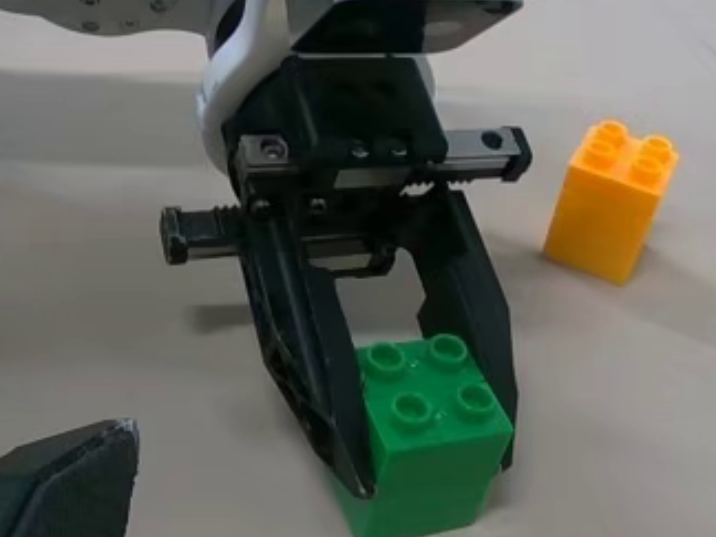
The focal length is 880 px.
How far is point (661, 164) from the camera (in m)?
0.265
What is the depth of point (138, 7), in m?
0.240
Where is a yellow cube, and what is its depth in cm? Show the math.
Pixel: (611, 199)
Opposite edges: (584, 273), (632, 136)
Span in pixels = √((632 − 584)² + (273 − 136)²) = 145 px
Actual span ≈ 4.6 cm
Distance = focal length × actual span / span in pixels = 880 × 4.6 / 145 = 27.9 cm
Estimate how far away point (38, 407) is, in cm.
22.4
